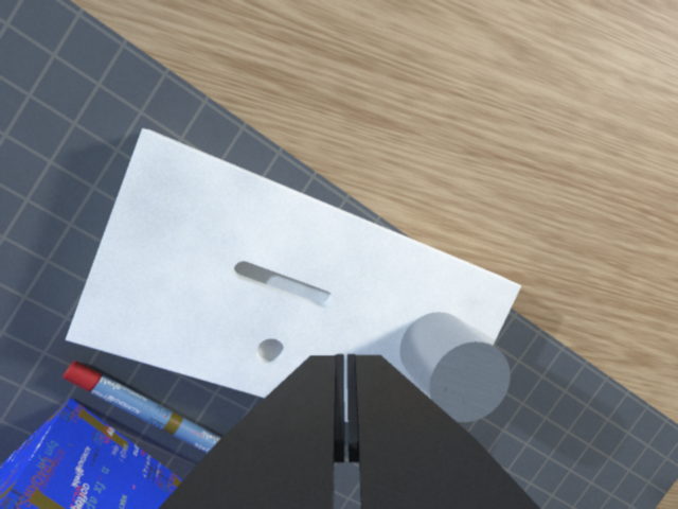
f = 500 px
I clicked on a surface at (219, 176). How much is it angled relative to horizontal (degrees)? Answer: 0
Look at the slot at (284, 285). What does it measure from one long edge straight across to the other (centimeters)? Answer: 0.8
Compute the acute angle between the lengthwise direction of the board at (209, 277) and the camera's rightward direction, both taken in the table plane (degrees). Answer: 23
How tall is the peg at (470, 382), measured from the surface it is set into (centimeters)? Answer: 3.7
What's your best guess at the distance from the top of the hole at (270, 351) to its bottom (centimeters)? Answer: 0.6
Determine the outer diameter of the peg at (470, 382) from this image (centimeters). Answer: 3.5
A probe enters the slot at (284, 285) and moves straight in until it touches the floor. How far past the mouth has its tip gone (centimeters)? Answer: 0.8
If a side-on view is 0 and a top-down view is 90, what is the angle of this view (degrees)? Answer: 73
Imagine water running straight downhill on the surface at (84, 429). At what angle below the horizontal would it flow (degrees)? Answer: 90
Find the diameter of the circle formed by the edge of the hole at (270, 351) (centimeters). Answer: 1.2
